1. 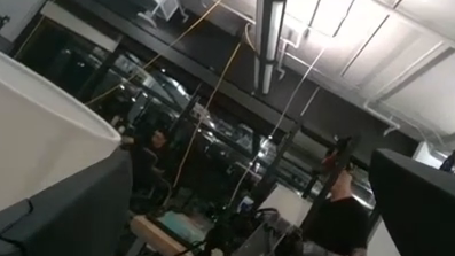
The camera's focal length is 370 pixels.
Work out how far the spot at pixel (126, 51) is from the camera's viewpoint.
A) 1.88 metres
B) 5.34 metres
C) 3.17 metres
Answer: B)
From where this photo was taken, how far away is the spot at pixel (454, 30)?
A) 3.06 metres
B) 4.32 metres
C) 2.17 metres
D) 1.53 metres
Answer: A)
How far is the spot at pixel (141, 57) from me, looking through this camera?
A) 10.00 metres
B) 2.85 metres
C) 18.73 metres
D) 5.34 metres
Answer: D)
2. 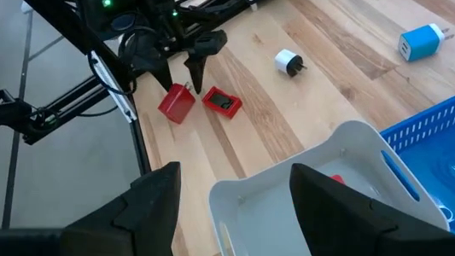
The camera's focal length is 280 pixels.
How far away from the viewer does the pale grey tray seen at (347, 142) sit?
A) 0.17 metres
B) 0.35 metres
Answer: B)
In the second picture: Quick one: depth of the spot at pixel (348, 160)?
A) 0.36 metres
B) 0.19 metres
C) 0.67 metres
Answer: A)
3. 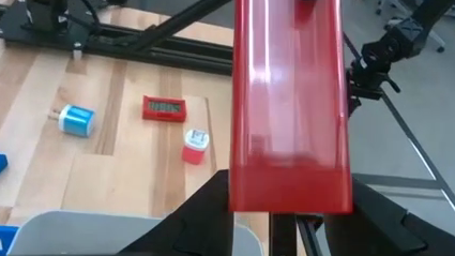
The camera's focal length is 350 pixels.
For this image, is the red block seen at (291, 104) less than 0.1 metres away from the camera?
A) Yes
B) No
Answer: A)
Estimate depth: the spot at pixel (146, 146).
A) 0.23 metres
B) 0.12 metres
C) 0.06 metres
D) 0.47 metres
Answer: D)
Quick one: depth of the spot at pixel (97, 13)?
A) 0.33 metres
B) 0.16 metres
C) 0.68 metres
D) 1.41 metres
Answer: C)
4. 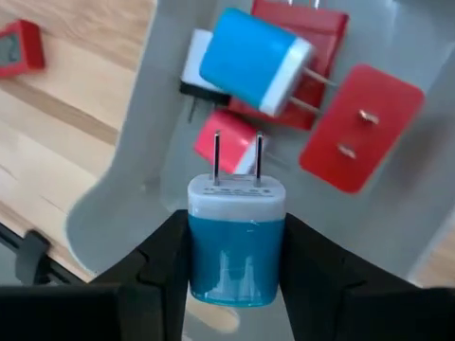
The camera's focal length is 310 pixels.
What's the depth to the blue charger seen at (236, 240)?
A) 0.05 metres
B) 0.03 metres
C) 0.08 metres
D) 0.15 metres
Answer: C)
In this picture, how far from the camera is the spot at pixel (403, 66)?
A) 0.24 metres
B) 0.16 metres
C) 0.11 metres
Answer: B)
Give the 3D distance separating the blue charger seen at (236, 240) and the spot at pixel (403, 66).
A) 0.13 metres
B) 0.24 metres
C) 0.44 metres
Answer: A)
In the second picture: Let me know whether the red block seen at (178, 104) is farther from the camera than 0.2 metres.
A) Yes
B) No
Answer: A)
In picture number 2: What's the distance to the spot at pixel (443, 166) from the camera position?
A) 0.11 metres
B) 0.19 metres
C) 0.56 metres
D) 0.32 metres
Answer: D)
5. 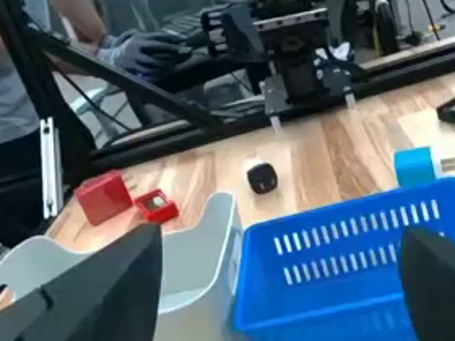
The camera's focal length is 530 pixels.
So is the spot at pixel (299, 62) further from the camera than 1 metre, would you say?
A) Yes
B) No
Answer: B)
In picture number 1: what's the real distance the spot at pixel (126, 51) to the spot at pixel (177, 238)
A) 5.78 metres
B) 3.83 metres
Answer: B)
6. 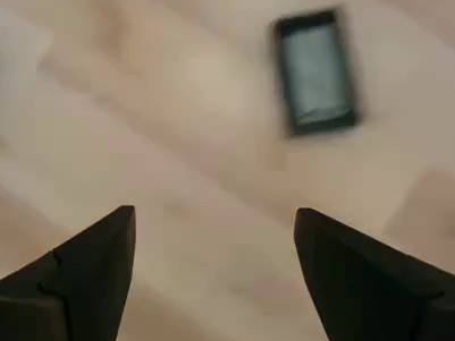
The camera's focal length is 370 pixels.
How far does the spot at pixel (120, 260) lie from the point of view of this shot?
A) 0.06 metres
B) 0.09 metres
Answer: B)
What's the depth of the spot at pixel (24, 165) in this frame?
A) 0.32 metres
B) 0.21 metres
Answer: B)
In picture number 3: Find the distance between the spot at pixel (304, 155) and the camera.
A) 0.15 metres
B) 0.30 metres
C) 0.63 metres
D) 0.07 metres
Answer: D)
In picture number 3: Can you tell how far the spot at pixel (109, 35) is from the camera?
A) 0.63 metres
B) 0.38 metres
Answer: A)
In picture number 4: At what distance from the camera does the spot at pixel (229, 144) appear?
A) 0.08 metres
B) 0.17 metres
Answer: B)
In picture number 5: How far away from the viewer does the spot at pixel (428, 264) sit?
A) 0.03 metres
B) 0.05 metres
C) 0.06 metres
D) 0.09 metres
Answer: D)
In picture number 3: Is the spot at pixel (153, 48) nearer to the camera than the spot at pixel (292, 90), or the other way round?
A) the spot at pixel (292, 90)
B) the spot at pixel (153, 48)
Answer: A)
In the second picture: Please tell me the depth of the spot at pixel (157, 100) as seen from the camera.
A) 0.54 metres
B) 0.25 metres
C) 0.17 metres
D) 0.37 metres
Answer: A)
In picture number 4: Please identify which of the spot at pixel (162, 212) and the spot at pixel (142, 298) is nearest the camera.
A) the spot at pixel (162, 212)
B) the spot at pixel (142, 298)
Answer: B)
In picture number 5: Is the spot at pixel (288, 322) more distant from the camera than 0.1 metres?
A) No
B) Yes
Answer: B)
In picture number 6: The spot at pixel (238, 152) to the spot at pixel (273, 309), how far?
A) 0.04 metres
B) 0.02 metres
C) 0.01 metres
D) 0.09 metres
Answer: D)
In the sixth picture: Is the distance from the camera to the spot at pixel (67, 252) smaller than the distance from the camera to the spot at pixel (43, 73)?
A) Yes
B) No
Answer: A)
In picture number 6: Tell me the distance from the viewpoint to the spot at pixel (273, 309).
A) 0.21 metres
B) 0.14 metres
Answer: A)
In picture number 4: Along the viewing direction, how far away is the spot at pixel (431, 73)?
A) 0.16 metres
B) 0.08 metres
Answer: A)
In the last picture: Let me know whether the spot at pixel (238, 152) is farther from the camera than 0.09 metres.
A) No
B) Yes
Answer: B)
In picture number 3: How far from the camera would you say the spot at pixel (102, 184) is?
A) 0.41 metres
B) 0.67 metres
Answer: A)
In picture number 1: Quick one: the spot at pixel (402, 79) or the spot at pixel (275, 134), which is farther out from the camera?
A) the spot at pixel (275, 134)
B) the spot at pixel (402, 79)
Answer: A)
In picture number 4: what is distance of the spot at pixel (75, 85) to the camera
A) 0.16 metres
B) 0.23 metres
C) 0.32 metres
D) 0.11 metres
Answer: B)
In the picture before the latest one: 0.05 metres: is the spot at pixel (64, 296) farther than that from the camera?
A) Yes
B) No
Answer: A)
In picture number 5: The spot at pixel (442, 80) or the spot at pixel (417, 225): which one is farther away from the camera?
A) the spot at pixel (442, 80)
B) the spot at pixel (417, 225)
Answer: A)
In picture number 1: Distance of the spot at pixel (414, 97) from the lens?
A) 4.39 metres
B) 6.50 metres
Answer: A)
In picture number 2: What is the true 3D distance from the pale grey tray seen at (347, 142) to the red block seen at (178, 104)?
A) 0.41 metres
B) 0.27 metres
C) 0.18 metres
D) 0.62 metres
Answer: B)
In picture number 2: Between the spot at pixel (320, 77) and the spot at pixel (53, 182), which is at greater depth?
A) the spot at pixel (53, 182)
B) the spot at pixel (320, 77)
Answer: A)
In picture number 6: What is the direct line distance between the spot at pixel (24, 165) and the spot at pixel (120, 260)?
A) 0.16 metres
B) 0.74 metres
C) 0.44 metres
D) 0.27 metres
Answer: A)
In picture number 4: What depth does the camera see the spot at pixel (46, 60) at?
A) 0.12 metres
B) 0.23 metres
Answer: B)
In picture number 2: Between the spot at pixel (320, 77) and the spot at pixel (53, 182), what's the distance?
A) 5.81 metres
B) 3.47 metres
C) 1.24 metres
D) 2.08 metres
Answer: D)
